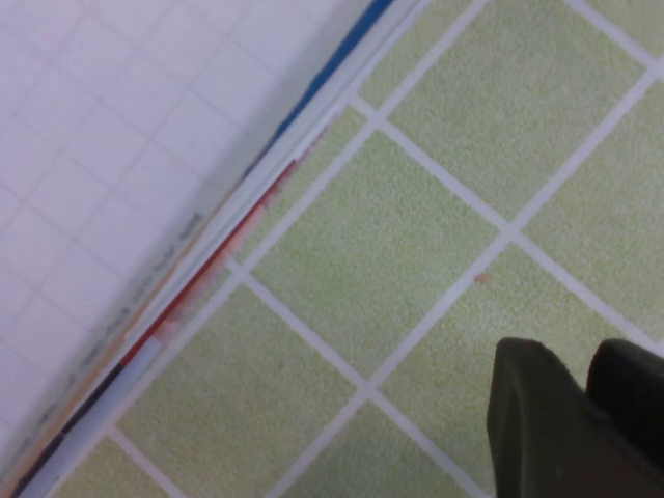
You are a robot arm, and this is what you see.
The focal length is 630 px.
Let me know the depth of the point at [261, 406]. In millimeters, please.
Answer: 144 millimeters
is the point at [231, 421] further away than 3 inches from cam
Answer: yep
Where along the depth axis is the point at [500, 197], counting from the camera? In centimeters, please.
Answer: 14.1 centimeters
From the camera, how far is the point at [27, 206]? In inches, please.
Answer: 3.6 inches
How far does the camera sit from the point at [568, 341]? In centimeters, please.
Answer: 13.7 centimeters
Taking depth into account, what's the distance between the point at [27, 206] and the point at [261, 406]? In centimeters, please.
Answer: 7.3 centimeters
